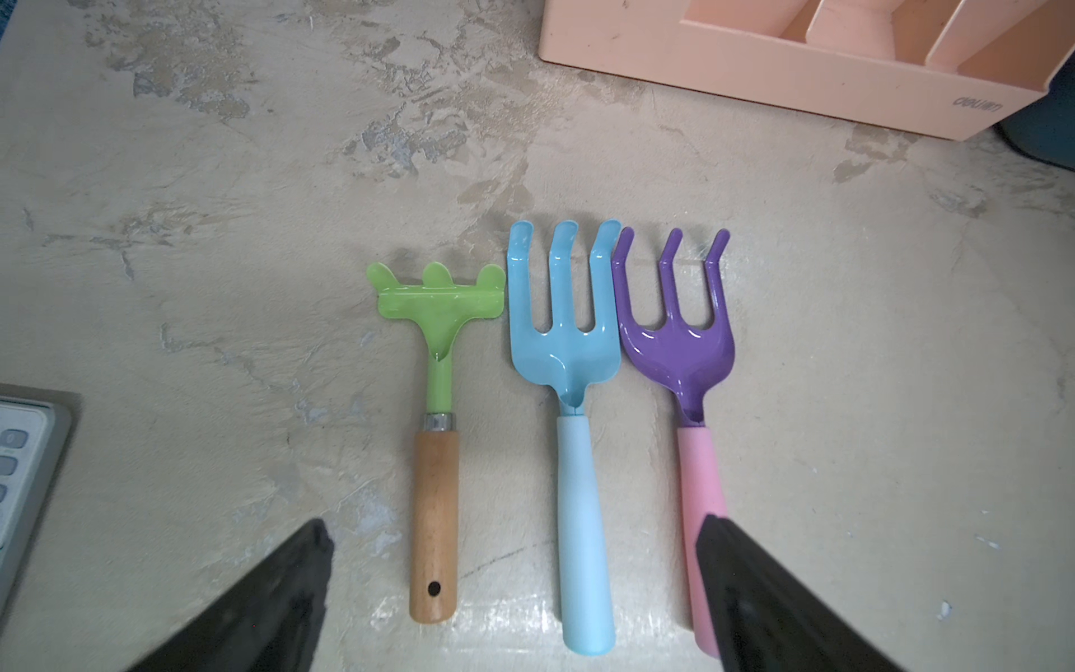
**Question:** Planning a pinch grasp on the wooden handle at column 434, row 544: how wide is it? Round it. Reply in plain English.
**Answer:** The physical width of the wooden handle at column 434, row 544 comes out to 0.02 meters.

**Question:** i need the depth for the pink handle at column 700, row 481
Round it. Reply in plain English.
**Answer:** Seen from the camera, the pink handle at column 700, row 481 lies at a depth of 0.20 meters.

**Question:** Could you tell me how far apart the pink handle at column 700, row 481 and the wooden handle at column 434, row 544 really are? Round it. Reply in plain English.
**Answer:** distance from the pink handle at column 700, row 481 to the wooden handle at column 434, row 544 is roughly 0.14 meters

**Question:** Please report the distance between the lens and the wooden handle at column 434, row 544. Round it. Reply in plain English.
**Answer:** The range from the camera to the wooden handle at column 434, row 544 is 0.18 meters.

